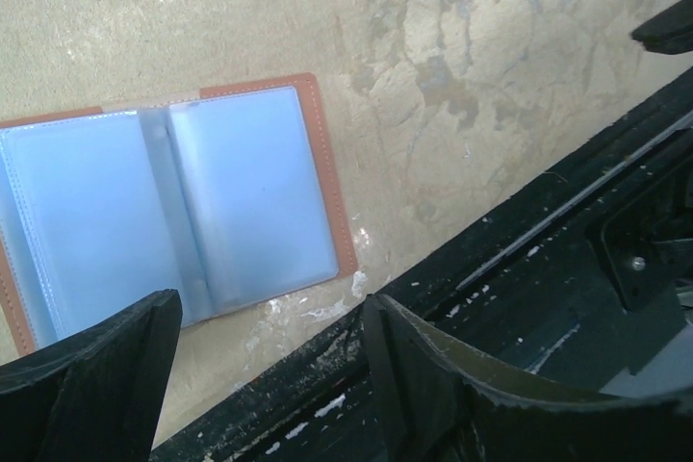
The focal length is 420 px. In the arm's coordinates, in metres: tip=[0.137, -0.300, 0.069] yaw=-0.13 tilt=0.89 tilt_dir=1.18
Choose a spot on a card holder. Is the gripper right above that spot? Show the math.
Card holder: pixel (153, 207)
Spot straight below the gripper: (243, 285)
Offset right in the image ≈ -0.040 m
Offset up in the image ≈ 0.036 m
Image right, in the arm's axes = (cos(yaw), sin(yaw)) = (cos(-0.13), sin(-0.13)) = (0.992, -0.130)
Image up, in the arm's axes = (-sin(yaw), cos(yaw)) = (0.130, 0.992)
Move = offset right × image right + offset up × image up = -0.040 × (0.992, -0.130) + 0.036 × (0.130, 0.992) = (-0.035, 0.041) m
Goal = tip + move = (0.137, -0.300) + (-0.035, 0.041) = (0.102, -0.259) m
Length of the move = √((-0.035)² + 0.041²) = 0.054 m
Lined up (within 0.02 m)? 0.054 ≥ 0.02, so no
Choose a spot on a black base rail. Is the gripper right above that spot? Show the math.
Black base rail: pixel (504, 289)
Spot straight below the gripper: (243, 285)
Offset right in the image ≈ 0.165 m
Offset up in the image ≈ -0.008 m
Image right, in the arm's axes = (cos(yaw), sin(yaw)) = (cos(-0.13), sin(-0.13)) = (0.992, -0.130)
Image up, in the arm's axes = (-sin(yaw), cos(yaw)) = (0.130, 0.992)
Move = offset right × image right + offset up × image up = 0.165 × (0.992, -0.130) + (-0.008) × (0.130, 0.992) = (0.163, -0.029) m
Goal = tip + move = (0.137, -0.300) + (0.163, -0.029) = (0.300, -0.329) m
Length of the move = √(0.163² + (-0.029)²) = 0.166 m
Lined up (within 0.02 m)? 0.166 ≥ 0.02, so no
